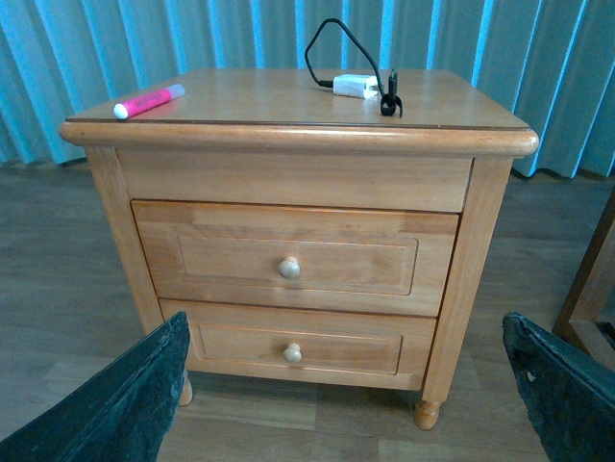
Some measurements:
> For this image, determine the depth of the drawer at (x=287, y=255). Use a full sentence.
The drawer at (x=287, y=255) is at a depth of 0.457 metres.
> What's the camera depth reading for the surface at (x=539, y=350)? Use a full sentence.
The surface at (x=539, y=350) sits 0.085 metres from the camera.
> Compute the depth of the surface at (x=391, y=414) in camera coordinates. Use a full sentence.
The surface at (x=391, y=414) lies at roughly 0.648 metres from the camera.
> Compare the depth of the surface at (x=27, y=56) and the surface at (x=450, y=366). Which is farther? Use a full sentence.
Of the surface at (x=27, y=56) and the surface at (x=450, y=366), the camera is farther from the surface at (x=27, y=56).
